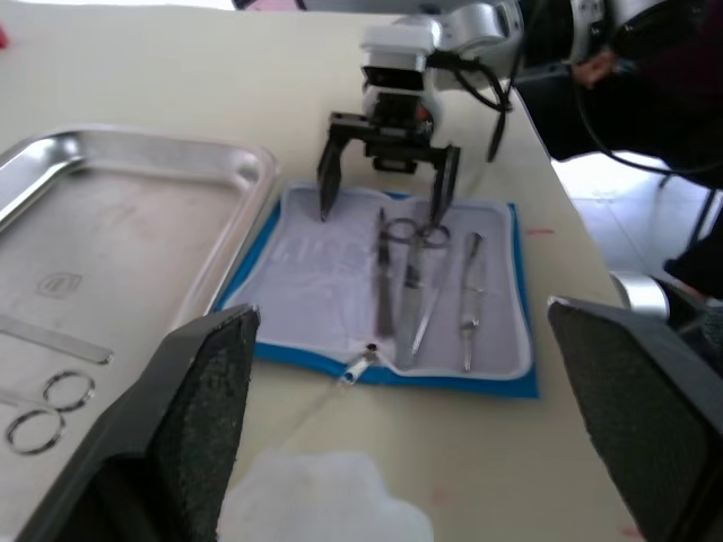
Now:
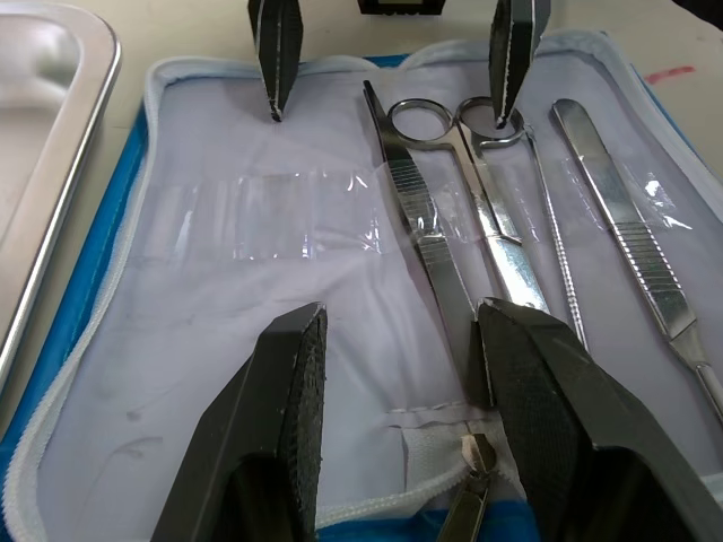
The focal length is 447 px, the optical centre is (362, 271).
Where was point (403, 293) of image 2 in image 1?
[366, 294]
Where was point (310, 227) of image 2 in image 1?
[337, 262]
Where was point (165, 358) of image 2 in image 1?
[270, 295]
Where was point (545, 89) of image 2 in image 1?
[470, 226]
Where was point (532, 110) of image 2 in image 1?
[459, 234]
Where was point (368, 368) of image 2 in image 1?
[343, 316]
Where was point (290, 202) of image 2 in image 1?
[333, 252]
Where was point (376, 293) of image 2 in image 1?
[356, 292]
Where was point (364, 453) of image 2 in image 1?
[332, 339]
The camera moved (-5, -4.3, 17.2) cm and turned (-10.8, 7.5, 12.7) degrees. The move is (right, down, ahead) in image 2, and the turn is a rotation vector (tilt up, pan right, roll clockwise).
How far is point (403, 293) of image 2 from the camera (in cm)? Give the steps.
Same point in image 1: (366, 294)
Lens distortion: small
Without the rotation = (366, 294) rotated by (10.8, -7.5, -12.7) degrees = (303, 215)
Parallax in x = 303 − 403 = -100 px
Pixels from centre = 303 − 362 = -59 px
Depth = (focal length × move right − pixels from centre × move ahead) ÷ parallax = (447 × (-5) − (-59) × 17.2) ÷ (-100) = (-2235 − (-1014.8)) ÷ (-100) = -1220.2 ÷ (-100) = 12.2 cm
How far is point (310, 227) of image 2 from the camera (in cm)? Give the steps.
Same point in image 1: (337, 262)
Lens distortion: small
Without the rotation = (337, 262) rotated by (10.8, -7.5, -12.7) degrees = (266, 189)
Parallax in x = 266 − 310 = -44 px
Pixels from centre = 266 − 362 = -96 px
Depth = (focal length × move right − pixels from centre × move ahead) ÷ parallax = (447 × (-5) − (-96) × 17.2) ÷ (-44) = (-2235 − (-1651.2)) ÷ (-44) = -583.8 ÷ (-44) = 13.3 cm
